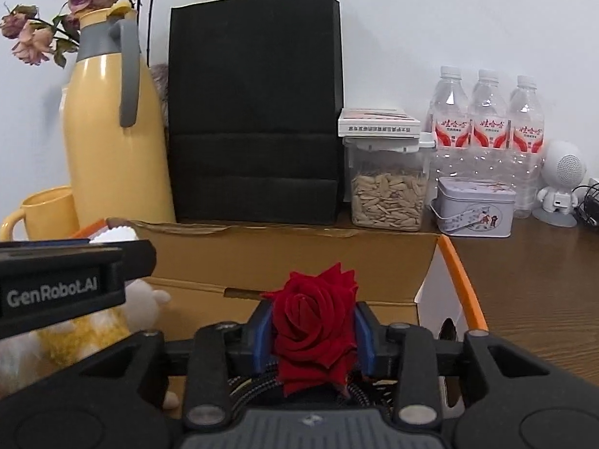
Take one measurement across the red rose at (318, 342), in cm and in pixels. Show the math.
Real size ≈ 4.2 cm
Edge pixels: (307, 275), (326, 382)
Size in the image = sqrt((326 - 307)^2 + (382 - 275)^2) = 109 px
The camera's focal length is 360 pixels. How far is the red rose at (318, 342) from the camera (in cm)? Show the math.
Depth = focal length * real size / size in the image = 360 * 4.2 / 109 = 13.9 cm
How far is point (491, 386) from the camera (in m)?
0.062
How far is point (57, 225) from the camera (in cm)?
39.8
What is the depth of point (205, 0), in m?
0.512
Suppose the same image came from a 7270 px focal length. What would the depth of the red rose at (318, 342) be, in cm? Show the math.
Depth = focal length * real size / size in the image = 7270 * 4.2 / 109 = 280.1 cm
